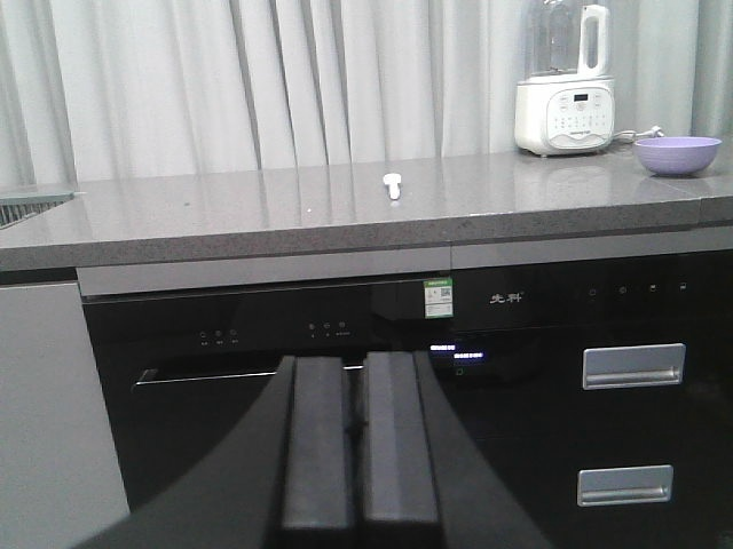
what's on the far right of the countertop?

it's a purple bowl.

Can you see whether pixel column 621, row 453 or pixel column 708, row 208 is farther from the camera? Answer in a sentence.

Between pixel column 621, row 453 and pixel column 708, row 208, the greater distance from the camera belongs to pixel column 621, row 453.

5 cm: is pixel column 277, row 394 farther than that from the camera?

yes

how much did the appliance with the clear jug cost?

i can't tell its price from the photo.

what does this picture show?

it shows a kitchen counter with a white blender, a purple bowl and a small white object on it, above black built-in appliances, with a dark gripper in the foreground and pale curtains behind.

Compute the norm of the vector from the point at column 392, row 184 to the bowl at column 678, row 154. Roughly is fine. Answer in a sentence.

The estimated distance from the bowl at column 678, row 154 to the point at column 392, row 184 is 48 cm.

